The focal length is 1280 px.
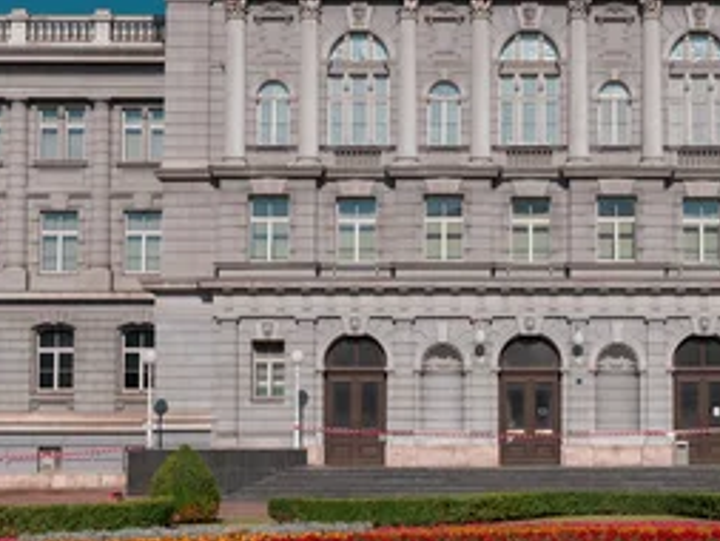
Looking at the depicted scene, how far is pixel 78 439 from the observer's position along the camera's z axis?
50264 millimetres

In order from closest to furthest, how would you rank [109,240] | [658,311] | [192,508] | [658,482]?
[192,508] < [658,482] < [658,311] < [109,240]

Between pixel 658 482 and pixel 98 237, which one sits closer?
pixel 658 482

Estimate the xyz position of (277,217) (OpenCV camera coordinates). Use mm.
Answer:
(-2911, -1881, 47416)

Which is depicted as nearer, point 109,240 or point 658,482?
point 658,482

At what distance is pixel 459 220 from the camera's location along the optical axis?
46.4 meters

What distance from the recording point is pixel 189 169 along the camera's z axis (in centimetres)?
4779

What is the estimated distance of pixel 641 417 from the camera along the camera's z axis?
4410 centimetres

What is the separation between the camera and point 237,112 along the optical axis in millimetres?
47786

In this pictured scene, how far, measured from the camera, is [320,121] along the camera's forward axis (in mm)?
47385

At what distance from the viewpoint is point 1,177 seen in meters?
53.0

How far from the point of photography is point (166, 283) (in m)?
47.3

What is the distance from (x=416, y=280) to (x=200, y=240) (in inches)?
326

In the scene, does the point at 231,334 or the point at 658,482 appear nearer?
the point at 658,482

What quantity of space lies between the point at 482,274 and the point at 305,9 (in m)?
11.6

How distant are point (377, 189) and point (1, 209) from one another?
15.9 meters

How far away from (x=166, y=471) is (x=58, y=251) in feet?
77.7

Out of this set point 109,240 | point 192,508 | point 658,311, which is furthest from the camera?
point 109,240

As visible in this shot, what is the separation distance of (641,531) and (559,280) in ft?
70.6

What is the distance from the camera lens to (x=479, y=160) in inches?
1815

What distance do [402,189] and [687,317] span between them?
11.2m

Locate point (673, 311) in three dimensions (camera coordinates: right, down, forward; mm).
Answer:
(10983, 1423, 44229)

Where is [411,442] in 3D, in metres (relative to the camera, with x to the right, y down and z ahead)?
(1.79, 6.02, 44.84)
